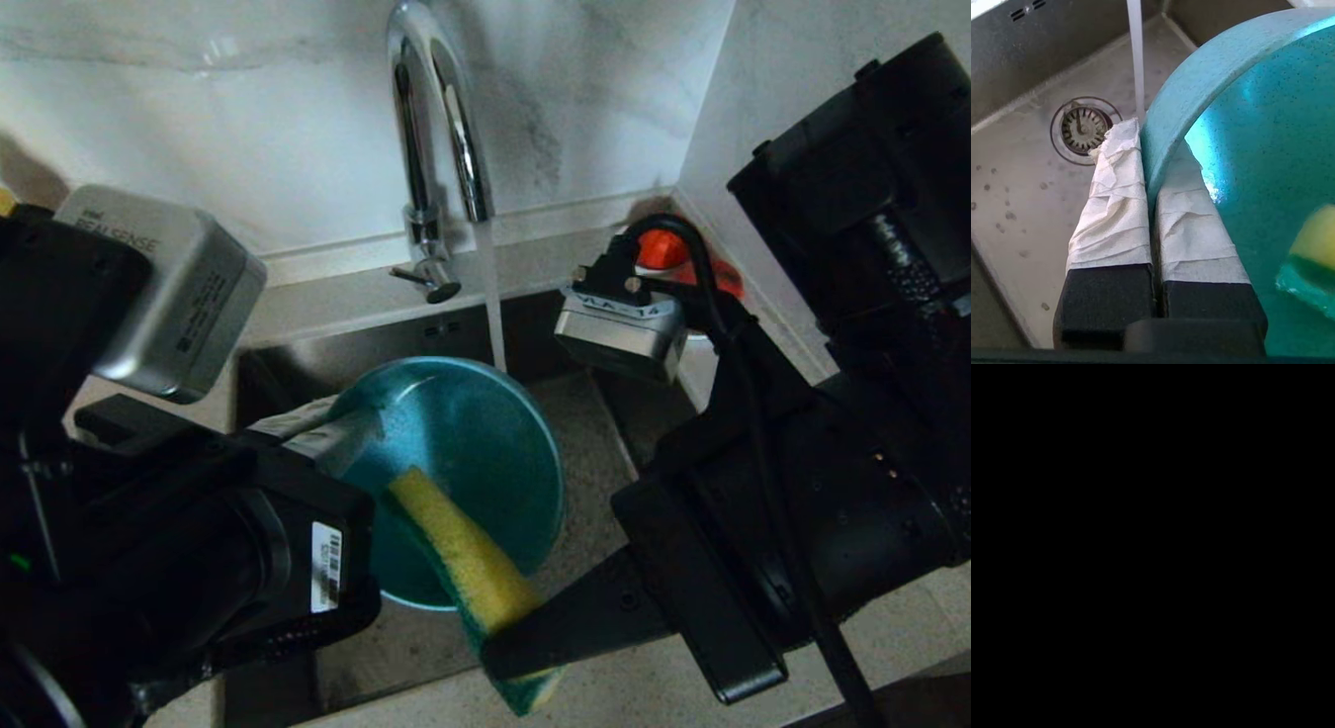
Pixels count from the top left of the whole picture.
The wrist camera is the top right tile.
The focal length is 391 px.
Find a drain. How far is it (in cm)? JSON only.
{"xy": [1083, 129], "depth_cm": 61.6}
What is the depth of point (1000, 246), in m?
0.56
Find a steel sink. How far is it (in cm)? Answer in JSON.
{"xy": [1019, 196], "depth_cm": 58.2}
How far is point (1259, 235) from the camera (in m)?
0.19
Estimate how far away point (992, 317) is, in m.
0.47
